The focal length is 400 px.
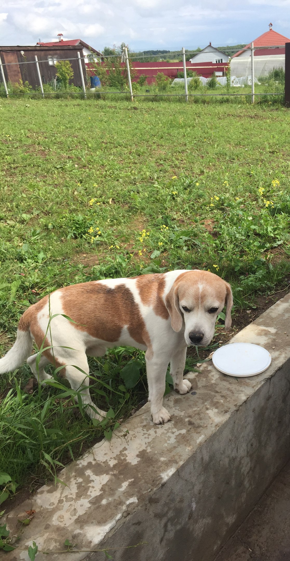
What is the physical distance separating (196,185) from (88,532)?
224 inches

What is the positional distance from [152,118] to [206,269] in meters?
9.20

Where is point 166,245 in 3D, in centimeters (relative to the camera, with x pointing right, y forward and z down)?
(27, 496, -43)

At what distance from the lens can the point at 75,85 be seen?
70.0 ft

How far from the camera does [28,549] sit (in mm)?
1779

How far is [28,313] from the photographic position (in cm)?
263

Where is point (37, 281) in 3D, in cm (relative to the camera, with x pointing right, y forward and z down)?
(-116, 430, 2)

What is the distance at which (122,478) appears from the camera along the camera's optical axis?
2.12 meters

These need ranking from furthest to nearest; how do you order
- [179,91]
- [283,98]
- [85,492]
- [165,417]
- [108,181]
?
[179,91]
[283,98]
[108,181]
[165,417]
[85,492]

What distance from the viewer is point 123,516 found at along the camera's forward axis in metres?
1.93

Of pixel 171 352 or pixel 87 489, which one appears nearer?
pixel 87 489

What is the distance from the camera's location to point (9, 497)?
212 cm

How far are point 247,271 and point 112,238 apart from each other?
74.0 inches

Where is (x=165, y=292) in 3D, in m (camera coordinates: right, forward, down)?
(0.13, 2.52, 0.07)

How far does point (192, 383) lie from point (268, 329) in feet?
2.85

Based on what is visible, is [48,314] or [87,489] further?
[48,314]

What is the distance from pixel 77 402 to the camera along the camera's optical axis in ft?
9.04

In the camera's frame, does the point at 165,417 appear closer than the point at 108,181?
Yes

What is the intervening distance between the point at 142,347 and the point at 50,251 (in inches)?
107

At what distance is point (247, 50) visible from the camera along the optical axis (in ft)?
49.5

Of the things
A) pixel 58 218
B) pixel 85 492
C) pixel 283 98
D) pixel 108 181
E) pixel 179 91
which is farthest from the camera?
pixel 179 91

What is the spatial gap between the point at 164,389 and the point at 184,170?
586 centimetres

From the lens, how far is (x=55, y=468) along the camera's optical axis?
7.14ft
